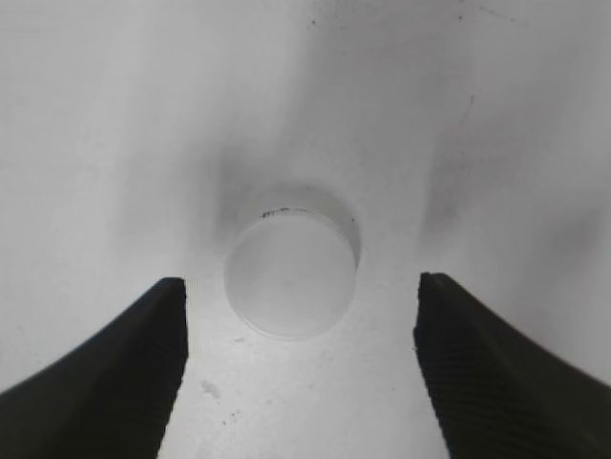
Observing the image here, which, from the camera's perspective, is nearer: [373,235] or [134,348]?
[134,348]

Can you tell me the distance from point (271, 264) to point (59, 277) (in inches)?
2.73

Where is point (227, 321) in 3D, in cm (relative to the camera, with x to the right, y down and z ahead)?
(-2.6, 3.6, 15.4)

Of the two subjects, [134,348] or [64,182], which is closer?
[134,348]

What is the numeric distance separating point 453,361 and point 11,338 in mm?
145

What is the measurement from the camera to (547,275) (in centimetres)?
14.4

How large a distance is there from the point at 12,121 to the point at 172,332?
86 millimetres

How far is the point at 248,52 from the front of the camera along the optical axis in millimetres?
134

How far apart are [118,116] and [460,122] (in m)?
0.100

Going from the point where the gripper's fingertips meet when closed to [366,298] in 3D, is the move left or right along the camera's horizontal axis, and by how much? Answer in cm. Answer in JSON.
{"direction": "right", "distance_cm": 2.0}

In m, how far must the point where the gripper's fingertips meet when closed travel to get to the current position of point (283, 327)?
0.034

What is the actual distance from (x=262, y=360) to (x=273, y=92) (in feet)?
0.284

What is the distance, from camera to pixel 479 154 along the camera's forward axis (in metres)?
0.137

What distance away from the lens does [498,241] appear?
143 millimetres

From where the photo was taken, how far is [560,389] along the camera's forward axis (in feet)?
0.233

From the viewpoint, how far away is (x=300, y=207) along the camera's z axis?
144 millimetres

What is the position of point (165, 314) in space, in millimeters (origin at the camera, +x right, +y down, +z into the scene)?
(-31, 22, 103)

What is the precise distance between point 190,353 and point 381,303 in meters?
0.066

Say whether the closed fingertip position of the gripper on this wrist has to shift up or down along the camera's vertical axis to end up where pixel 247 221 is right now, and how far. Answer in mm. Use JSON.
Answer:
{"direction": "up", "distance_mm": 23}

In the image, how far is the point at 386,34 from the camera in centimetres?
13.1

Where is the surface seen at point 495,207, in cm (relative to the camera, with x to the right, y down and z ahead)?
(5.6, -0.1, 14.0)

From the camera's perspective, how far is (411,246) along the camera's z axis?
0.145m

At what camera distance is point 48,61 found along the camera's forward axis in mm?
137

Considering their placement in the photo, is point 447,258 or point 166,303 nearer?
point 166,303

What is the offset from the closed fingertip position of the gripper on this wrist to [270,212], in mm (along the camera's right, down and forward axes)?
(-10, -25, 23)
